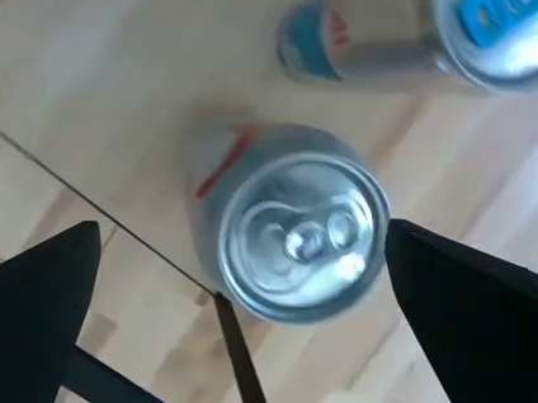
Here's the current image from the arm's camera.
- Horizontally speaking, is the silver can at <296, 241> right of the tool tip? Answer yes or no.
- Yes.
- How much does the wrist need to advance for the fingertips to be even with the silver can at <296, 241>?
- 14 mm.
